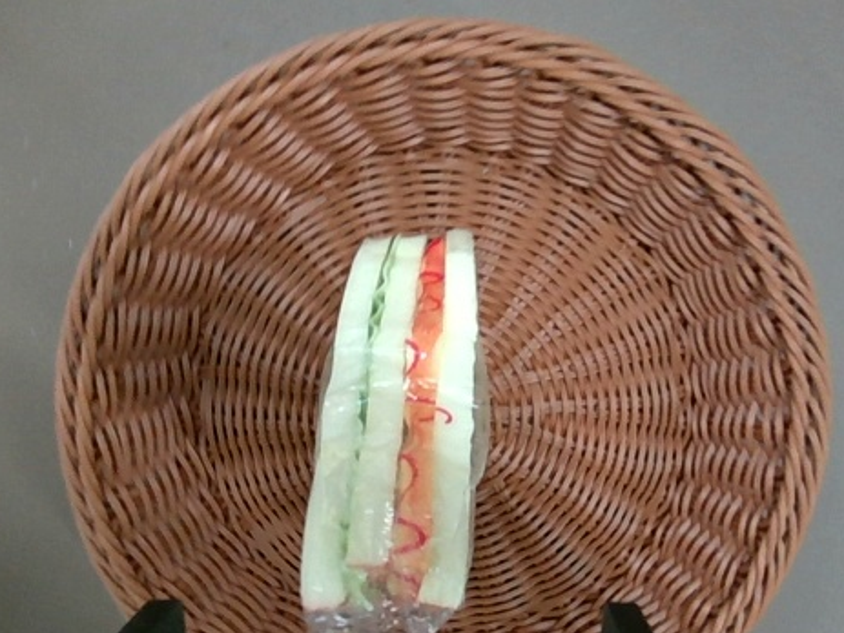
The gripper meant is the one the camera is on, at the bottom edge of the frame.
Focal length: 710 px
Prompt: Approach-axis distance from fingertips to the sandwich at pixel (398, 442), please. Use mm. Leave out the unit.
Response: 64

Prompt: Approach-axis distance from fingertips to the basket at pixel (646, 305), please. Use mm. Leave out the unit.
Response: 150

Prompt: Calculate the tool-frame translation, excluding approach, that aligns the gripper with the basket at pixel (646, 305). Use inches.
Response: 3.8 right, 2.5 up

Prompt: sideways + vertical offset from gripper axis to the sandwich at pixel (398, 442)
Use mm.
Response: 4 left, 25 up

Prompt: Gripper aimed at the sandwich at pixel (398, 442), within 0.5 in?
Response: no

